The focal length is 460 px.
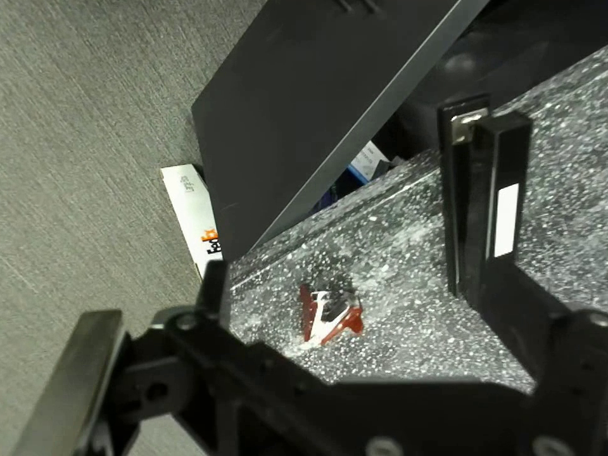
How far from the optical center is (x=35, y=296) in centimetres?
120.2

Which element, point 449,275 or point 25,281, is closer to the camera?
point 449,275

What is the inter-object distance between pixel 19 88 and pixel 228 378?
113.1cm

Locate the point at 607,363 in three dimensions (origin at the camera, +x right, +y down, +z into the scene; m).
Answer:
(0.063, 0.028, 0.100)

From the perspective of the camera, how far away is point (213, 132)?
71.9 cm

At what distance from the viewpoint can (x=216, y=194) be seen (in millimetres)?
547

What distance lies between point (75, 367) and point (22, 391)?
1.526 metres

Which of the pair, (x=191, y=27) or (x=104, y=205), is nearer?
(x=191, y=27)

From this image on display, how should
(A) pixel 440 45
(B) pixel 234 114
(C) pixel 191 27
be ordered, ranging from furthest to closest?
(C) pixel 191 27 → (B) pixel 234 114 → (A) pixel 440 45

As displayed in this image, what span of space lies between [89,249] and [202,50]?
583mm

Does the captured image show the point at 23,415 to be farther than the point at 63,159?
Yes

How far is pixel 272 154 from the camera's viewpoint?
0.473 metres

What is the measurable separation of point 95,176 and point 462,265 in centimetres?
97.8

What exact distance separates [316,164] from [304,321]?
5.18 inches

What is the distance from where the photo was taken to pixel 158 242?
1.221 m

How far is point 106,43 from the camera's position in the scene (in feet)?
3.261

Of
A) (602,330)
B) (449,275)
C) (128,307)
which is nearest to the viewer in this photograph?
(602,330)

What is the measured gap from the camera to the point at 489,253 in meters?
0.333

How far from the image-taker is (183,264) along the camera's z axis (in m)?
1.264

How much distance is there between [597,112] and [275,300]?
28.5 cm

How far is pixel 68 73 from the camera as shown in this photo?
99.9 cm

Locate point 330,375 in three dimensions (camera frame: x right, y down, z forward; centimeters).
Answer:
(0.5, 2.8, 9.0)

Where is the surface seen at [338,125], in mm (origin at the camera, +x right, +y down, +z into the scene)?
(29, -87, 398)
